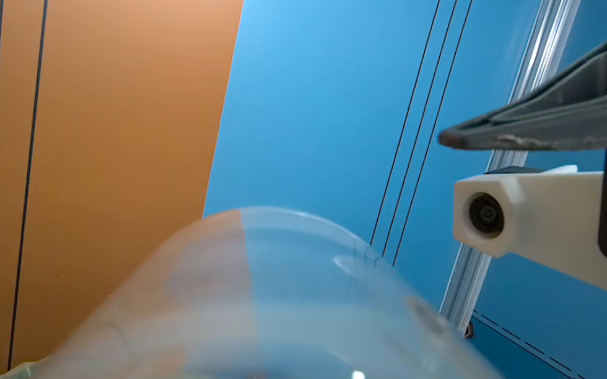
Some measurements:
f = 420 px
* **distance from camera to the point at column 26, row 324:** 45.1 centimetres.
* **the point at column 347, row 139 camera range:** 63.9 centimetres.
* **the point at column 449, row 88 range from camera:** 73.1 centimetres.
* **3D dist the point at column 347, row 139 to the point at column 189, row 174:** 25.0 centimetres.
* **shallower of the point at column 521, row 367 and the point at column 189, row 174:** The point at column 189, row 174.
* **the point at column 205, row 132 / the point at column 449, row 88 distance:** 44.0 centimetres.
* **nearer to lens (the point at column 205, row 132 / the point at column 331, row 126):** The point at column 205, row 132.
